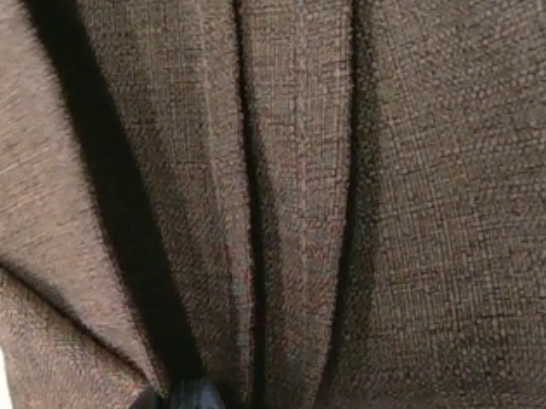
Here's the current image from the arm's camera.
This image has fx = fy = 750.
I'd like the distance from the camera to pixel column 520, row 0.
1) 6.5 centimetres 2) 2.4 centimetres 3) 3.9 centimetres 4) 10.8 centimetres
4
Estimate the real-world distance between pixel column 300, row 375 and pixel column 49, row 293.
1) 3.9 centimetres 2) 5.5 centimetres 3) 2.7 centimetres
2
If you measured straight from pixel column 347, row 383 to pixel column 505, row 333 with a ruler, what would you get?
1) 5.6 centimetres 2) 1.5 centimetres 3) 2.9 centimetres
3
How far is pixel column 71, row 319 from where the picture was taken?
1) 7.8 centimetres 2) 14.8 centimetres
2
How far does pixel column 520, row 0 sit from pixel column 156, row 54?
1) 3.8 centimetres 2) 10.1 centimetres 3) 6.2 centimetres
3
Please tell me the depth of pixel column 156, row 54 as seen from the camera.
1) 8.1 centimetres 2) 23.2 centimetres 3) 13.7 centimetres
3
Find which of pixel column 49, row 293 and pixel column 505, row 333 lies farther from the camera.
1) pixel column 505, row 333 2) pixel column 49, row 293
2
